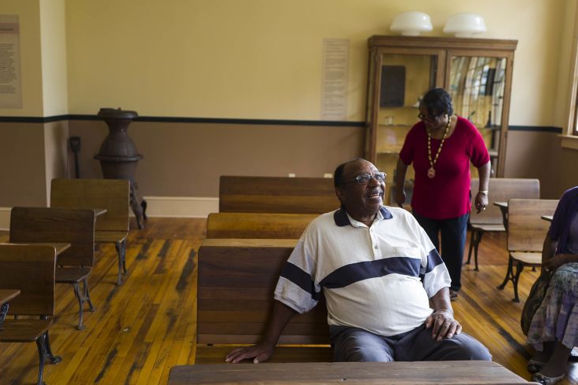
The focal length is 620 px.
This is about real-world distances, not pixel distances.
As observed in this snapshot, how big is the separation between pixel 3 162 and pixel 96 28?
1812 mm

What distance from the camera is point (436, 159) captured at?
13.2ft

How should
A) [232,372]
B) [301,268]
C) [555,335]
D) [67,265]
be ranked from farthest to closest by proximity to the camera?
[67,265], [555,335], [301,268], [232,372]

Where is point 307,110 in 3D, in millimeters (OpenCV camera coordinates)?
(208, -939, 7239)

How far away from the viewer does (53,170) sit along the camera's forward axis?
21.9ft

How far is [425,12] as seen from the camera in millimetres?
7077

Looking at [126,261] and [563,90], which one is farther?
[563,90]

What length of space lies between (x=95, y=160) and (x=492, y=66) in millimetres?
4542

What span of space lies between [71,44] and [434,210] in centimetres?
483

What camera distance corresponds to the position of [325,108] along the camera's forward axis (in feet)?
23.7

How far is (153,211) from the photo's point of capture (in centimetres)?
736

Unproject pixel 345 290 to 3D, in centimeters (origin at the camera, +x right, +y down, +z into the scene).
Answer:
(21, 37, 232)

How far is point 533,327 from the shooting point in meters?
3.30

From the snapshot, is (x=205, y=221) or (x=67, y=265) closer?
(x=67, y=265)

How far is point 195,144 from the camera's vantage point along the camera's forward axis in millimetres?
7224

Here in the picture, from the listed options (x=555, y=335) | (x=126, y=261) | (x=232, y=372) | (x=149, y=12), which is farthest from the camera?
(x=149, y=12)

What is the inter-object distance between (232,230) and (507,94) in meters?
4.49

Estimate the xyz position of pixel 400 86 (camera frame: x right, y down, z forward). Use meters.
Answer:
(1.21, -1.15, 6.93)

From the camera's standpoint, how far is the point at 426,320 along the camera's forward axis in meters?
2.34

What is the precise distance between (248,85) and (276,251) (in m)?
4.93

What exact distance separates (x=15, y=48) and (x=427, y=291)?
531 cm

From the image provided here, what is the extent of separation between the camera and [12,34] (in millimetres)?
6193

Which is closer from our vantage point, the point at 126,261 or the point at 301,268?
the point at 301,268
